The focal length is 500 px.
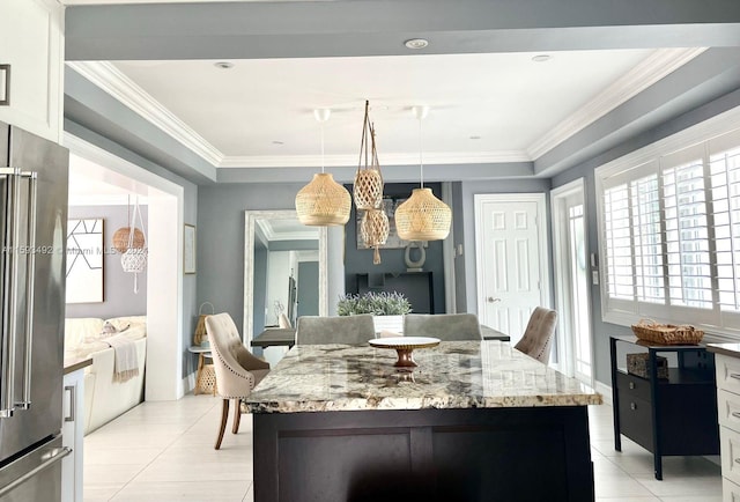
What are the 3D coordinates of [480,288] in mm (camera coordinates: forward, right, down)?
(5727, 1276, 434)

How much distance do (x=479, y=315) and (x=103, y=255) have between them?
5.11 metres

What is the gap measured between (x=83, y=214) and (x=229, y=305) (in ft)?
9.13

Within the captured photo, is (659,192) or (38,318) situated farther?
(659,192)

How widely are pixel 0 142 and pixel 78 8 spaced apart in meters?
0.90

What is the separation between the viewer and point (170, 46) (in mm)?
2299

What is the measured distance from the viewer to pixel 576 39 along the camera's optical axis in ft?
7.64

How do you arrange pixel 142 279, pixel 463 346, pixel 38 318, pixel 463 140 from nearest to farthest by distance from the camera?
pixel 38 318, pixel 463 346, pixel 463 140, pixel 142 279

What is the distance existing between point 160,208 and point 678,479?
4923 millimetres

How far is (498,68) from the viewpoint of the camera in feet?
10.7

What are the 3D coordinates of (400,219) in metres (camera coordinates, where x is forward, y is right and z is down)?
(3.37, 0.21, -0.22)

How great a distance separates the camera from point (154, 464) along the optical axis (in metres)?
3.33

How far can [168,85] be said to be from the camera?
345 cm

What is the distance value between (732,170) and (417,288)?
5.51m

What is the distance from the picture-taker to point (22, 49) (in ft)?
6.29

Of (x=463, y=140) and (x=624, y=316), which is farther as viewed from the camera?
(x=463, y=140)

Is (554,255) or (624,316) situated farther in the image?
(554,255)

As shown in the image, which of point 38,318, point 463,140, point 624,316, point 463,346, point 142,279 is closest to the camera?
point 38,318

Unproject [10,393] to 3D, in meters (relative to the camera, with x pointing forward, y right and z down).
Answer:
(1.64, -1.19, 0.47)

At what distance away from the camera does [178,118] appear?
4199 millimetres

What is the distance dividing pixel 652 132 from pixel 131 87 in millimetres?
3823

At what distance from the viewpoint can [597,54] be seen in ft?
10.1

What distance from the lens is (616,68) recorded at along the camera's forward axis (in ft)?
10.8
